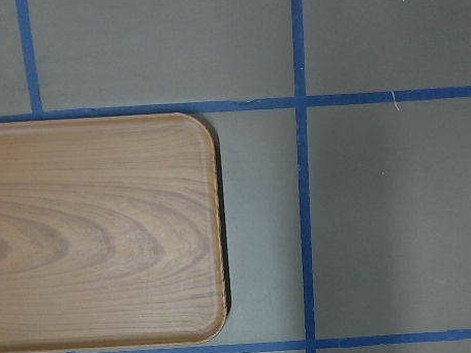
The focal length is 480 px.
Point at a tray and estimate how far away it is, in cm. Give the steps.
Location: (81, 236)
Edges: (71, 120), (84, 348)
Size in pixels = √((84 − 71)² + (348 − 120)²) = 228 px
Actual size ≈ 22.4 cm
Distance = focal length × actual size ÷ size in pixels = 480 × 22.4 ÷ 228 = 47.2 cm
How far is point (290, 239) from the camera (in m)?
0.464
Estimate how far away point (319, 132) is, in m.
0.445
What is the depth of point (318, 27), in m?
0.427
